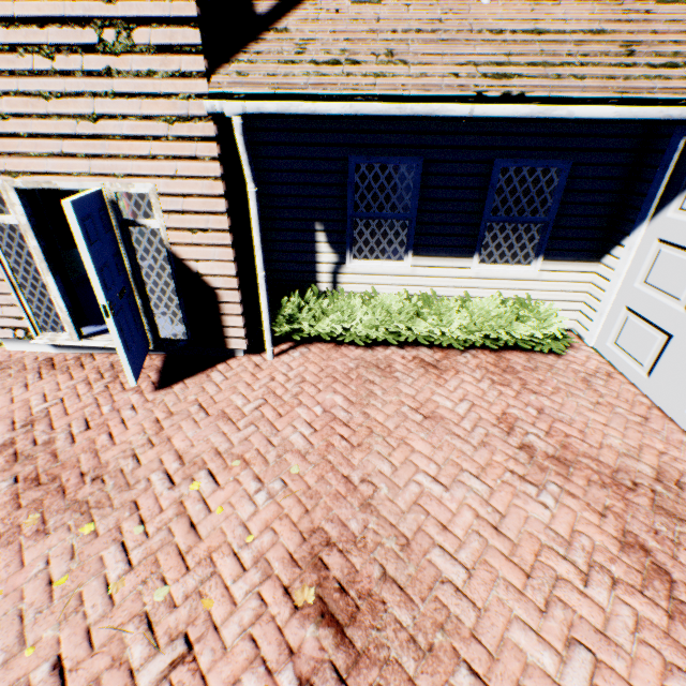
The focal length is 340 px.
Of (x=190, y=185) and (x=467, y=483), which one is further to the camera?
(x=190, y=185)

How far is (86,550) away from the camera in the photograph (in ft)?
9.29

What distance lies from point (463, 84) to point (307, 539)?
453cm

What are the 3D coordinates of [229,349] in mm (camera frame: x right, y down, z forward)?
(-1755, 108, 5324)

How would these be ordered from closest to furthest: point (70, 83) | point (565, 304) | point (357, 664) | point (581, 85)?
point (357, 664) < point (581, 85) < point (70, 83) < point (565, 304)

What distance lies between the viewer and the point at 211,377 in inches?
192

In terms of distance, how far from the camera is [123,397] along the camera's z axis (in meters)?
4.52

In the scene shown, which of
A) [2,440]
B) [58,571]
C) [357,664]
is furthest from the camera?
[2,440]

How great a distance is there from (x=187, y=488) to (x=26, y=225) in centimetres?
403

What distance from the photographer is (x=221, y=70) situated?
141 inches

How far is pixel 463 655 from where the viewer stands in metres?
2.25

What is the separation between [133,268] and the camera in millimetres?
4625

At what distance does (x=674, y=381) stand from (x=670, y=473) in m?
1.18

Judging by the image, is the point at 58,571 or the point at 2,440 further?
the point at 2,440

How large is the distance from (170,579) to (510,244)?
611 cm

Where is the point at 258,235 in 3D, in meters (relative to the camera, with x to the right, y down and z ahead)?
(-1.06, -1.36, 4.32)

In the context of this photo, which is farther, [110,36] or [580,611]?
[110,36]

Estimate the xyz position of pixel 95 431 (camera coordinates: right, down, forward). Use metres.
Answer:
(-2.87, 1.03, 3.99)

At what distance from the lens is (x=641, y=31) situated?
3.62 m

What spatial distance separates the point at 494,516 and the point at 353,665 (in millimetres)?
1645

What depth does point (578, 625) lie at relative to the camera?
2383mm

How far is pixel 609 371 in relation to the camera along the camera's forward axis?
4992mm

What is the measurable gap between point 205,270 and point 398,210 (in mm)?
7850
